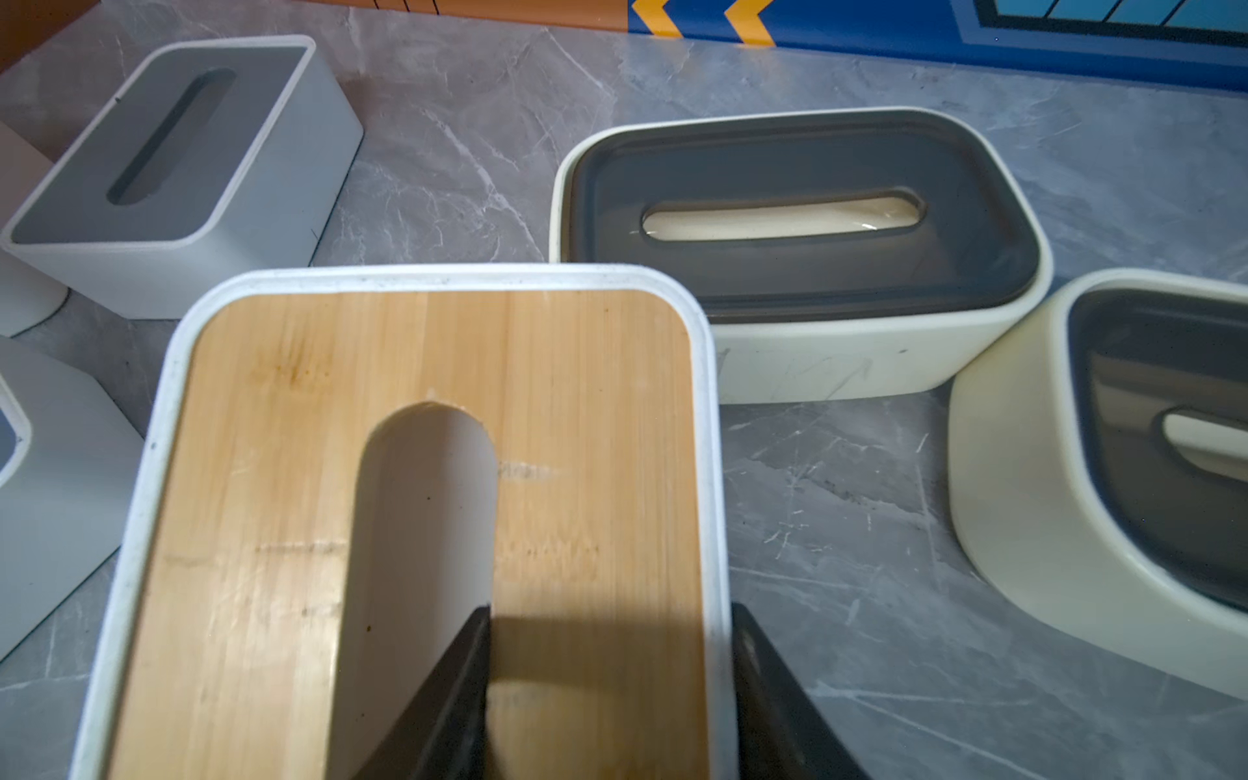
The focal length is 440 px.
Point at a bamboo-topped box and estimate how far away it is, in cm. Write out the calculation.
Pixel: (439, 351)
Edge pixels: (128, 522), (723, 522)
Span in pixels = 723 - 128 = 595 px
Actual span ≈ 13.1 cm
Depth = focal length · actual span / span in pixels = 440 · 13.1 / 595 = 9.7 cm
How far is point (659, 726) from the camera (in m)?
0.084
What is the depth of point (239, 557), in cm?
9.5
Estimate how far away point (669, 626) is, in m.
0.088
